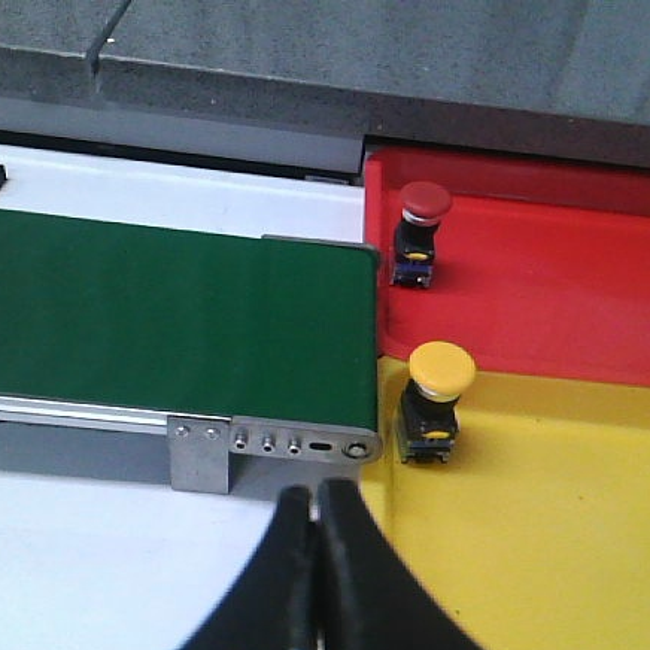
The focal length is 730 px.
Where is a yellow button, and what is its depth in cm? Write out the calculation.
Pixel: (442, 365)
Edges: (420, 346), (464, 390)
Size in pixels = sqrt((464 - 420)^2 + (390 - 346)^2) = 62 px
Physical size: about 3.6 cm
Depth = focal length * physical size / size in pixels = 730 * 3.6 / 62 = 42.4 cm
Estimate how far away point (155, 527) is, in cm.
41.2
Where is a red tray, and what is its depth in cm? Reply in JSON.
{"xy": [577, 272], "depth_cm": 59.2}
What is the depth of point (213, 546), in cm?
40.7
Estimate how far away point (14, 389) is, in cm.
38.2
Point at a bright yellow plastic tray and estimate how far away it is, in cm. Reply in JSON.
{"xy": [604, 528], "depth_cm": 43.2}
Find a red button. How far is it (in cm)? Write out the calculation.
Pixel: (425, 200)
Edges: (403, 201), (450, 201)
Size in pixels = 450 - 403 = 47 px
Physical size: about 3.4 cm
Depth = focal length * physical size / size in pixels = 730 * 3.4 / 47 = 52.8 cm
